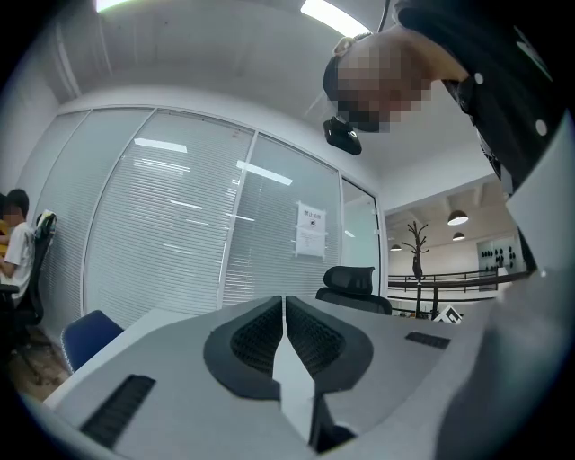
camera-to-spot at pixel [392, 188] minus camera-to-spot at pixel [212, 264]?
approximately 1057 mm

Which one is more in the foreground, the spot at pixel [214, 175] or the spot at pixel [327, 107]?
the spot at pixel [214, 175]

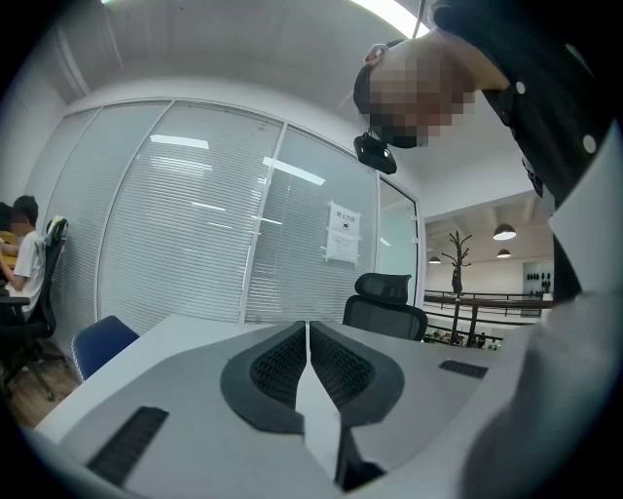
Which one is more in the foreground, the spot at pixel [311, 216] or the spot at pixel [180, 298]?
the spot at pixel [180, 298]

